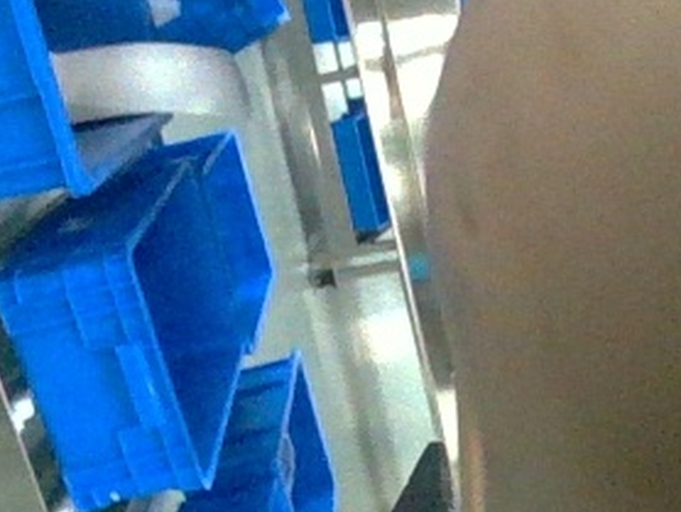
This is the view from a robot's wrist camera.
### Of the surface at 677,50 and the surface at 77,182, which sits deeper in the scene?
surface at 77,182

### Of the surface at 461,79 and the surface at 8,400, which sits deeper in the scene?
surface at 8,400

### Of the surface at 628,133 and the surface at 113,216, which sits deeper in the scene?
surface at 113,216

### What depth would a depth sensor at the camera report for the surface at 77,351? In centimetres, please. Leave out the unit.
113.8

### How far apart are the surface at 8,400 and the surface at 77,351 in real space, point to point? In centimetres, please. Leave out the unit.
8.8

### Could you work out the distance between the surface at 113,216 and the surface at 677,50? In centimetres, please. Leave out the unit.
125.6

